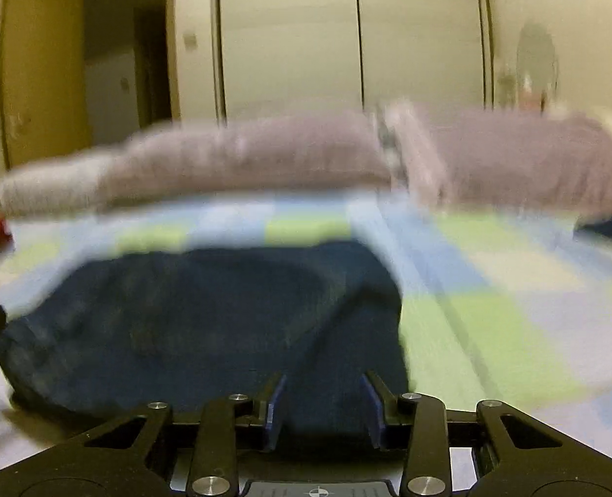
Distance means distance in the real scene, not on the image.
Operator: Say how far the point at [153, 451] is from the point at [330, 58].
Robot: 2.340 m
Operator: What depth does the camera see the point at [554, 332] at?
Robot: 0.264 m
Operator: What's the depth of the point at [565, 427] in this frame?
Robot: 0.161 m
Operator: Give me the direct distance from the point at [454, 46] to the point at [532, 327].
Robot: 2.294 m
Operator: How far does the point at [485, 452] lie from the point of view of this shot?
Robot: 0.064 m
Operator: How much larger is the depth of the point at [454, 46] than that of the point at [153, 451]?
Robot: 1.901 m
